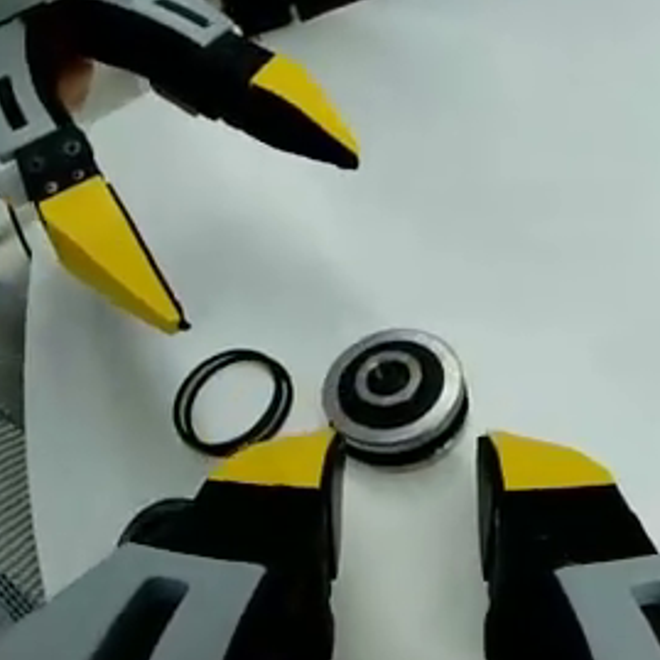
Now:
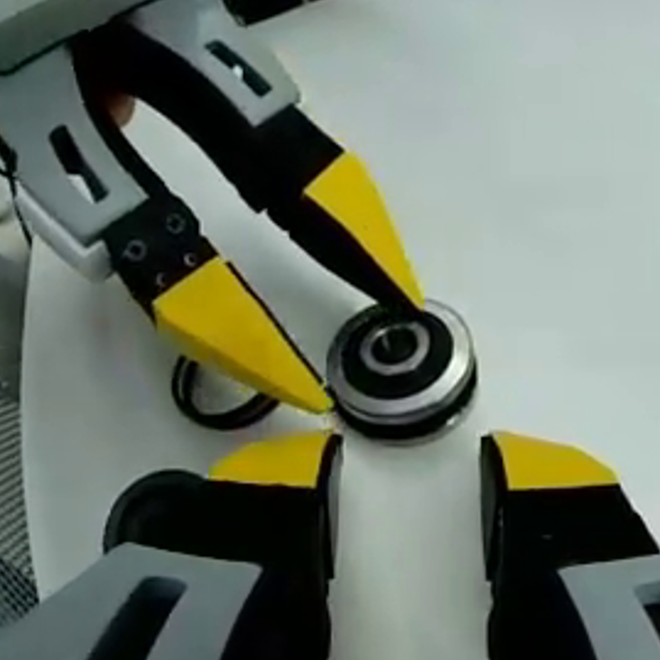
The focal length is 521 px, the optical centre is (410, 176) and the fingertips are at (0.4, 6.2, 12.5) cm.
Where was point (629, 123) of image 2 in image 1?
[616, 144]
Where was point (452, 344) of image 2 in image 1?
[443, 375]
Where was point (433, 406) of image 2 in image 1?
[427, 434]
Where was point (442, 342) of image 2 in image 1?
[434, 373]
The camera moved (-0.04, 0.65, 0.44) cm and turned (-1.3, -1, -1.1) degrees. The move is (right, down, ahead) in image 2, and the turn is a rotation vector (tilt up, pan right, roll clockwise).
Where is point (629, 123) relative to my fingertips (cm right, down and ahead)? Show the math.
Match in image 1: (616, 144)
Lens distortion: too large to triangulate
Depth by eye ≈ 23.8 cm
Right of the camera ≈ 10.7 cm
Down from the camera ≈ -2.6 cm
Offset = (right, down, depth) - fingertips = (10.7, -2.6, 23.8) - (0.4, 6.2, 12.5) = (10.3, -8.8, 11.3) cm
Would closing now pinch that exact spot? no
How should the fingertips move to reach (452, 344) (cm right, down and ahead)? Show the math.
Match in image 1: (443, 375)
Lens distortion: too large to triangulate
Depth by eye ≈ 13.6 cm
Right of the camera ≈ 1.2 cm
Down from the camera ≈ 4.6 cm
Offset = (right, down, depth) - fingertips = (1.2, 4.6, 13.6) - (0.4, 6.2, 12.5) = (0.8, -1.6, 1.1) cm
Would closing now pinch that exact spot? maybe
